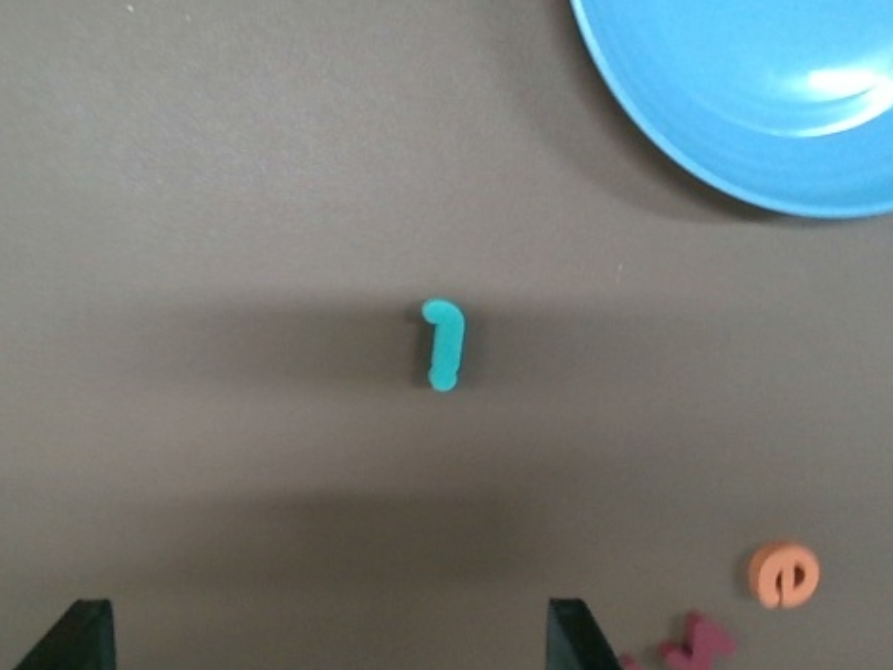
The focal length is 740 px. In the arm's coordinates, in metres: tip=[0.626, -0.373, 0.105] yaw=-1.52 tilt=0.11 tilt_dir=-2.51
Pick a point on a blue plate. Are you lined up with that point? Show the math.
Blue plate: pixel (778, 25)
Where the gripper would land: (331, 448)
Error right in the image ≈ 0.166 m
Error up in the image ≈ 0.151 m
Image right, in the arm's axes = (cos(yaw), sin(yaw)) = (cos(-1.52), sin(-1.52)) = (0.051, -0.999)
Image up, in the arm's axes = (-sin(yaw), cos(yaw)) = (0.999, 0.051)
Move = error right × image right + error up × image up = 0.166 × (0.051, -0.999) + 0.151 × (0.999, 0.051) = (0.159, -0.158) m
Goal = tip + move = (0.626, -0.373) + (0.159, -0.158) = (0.785, -0.531) m
Distance to move = √(0.159² + (-0.158)²) = 0.224 m
Lined up (within 0.02 m)? 0.224 ≥ 0.02, so no
